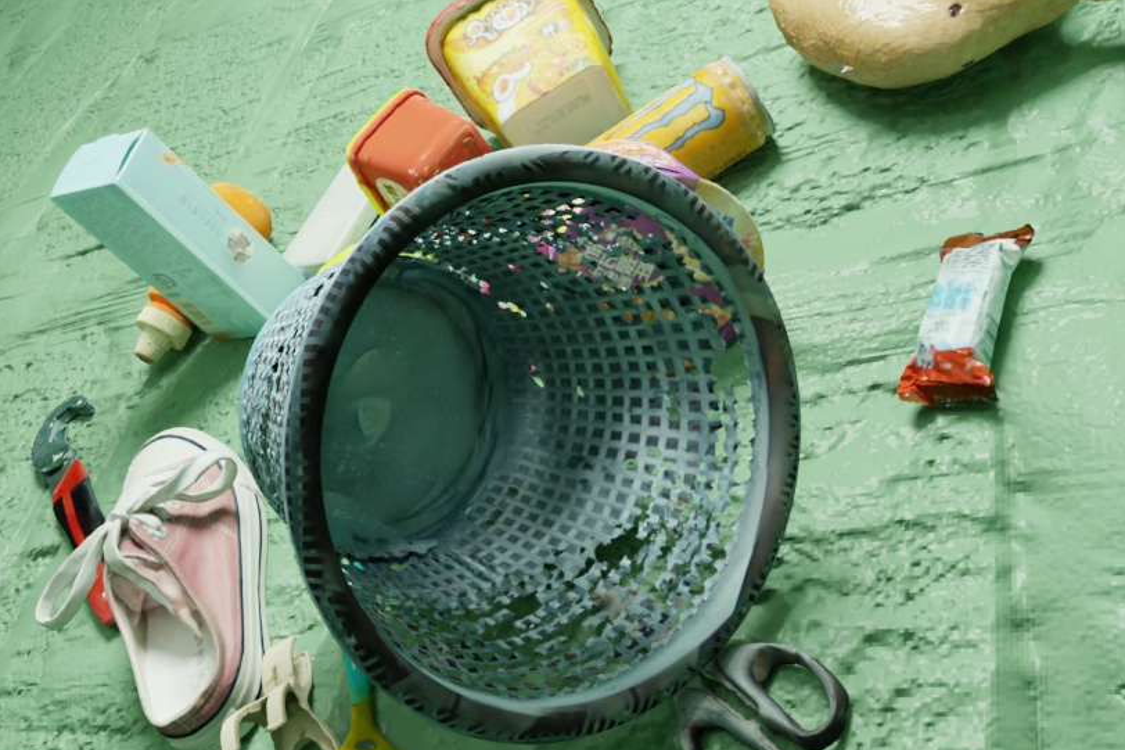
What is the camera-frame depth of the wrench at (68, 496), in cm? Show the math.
Edge pixels: (78, 394), (103, 624)
Actual size across the line of sight: about 15.8 cm
Size in pixels = sqrt((103 - 78)^2 + (624 - 394)^2) = 231 px
Focal length: about 1270 px
Distance from the camera = focal length * actual size / size in pixels = 1270 * 15.8 / 231 = 86.9 cm
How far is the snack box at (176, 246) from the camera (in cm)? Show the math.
Edge pixels: (78, 148), (270, 316)
Actual size across the line of sight: about 17.6 cm
Size in pixels = sqrt((270 - 78)^2 + (316 - 148)^2) = 255 px
Distance from the camera = focal length * actual size / size in pixels = 1270 * 17.6 / 255 = 87.7 cm
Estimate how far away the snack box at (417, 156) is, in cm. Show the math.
Edge pixels: (359, 184), (470, 121)
Actual size across the line of sight: about 8.6 cm
Size in pixels = sqrt((470 - 359)^2 + (184 - 121)^2) = 128 px
Distance from the camera = focal length * actual size / size in pixels = 1270 * 8.6 / 128 = 85.3 cm
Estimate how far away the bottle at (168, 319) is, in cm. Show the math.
Edge pixels: (252, 193), (148, 365)
Actual size across the line of sight: about 15.3 cm
Size in pixels = sqrt((252 - 148)^2 + (365 - 193)^2) = 201 px
Distance from the camera = focal length * actual size / size in pixels = 1270 * 15.3 / 201 = 96.7 cm
